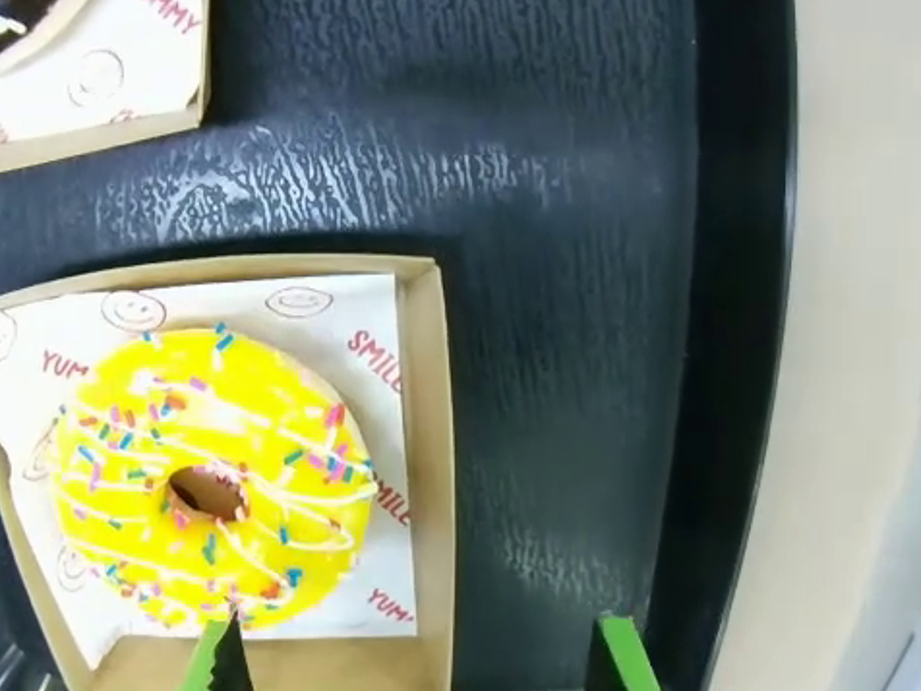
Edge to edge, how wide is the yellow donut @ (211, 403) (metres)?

Around 0.087 metres.

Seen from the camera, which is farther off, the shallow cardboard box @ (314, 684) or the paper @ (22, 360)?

The shallow cardboard box.

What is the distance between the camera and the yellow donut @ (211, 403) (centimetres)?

Around 17.1 centimetres.

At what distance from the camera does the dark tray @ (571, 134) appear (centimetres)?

Around 17.4 centimetres.

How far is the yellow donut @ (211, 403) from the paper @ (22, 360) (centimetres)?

Around 5.5 centimetres.

